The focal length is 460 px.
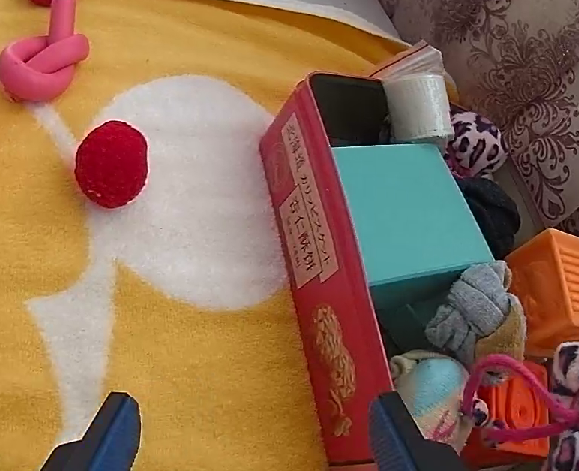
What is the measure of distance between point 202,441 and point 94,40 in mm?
252

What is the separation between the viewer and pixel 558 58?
29.6 cm

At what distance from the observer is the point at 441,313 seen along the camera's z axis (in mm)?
203

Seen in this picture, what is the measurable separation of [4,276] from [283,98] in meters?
0.21

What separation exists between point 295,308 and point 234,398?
0.197ft

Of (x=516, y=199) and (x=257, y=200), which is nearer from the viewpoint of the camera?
(x=257, y=200)

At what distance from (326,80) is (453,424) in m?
0.19

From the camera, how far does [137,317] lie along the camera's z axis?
0.653ft

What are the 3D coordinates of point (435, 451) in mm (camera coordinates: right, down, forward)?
(32, 45, 87)

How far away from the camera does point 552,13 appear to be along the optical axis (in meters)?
0.29

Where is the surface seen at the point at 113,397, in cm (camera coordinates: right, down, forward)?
(-4.5, 4.1, 10.7)

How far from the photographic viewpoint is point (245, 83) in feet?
0.99

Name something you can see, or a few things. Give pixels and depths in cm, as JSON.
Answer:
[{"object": "teal box", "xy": [405, 210], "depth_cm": 22.3}, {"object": "red tin", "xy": [307, 233], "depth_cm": 23.1}, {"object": "orange cube", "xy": [574, 285], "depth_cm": 20.6}]

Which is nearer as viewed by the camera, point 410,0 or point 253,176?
point 253,176

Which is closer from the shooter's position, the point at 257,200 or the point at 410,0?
the point at 257,200

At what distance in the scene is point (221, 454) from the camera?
18.6cm

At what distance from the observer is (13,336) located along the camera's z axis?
16.9cm

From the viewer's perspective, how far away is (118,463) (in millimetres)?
92
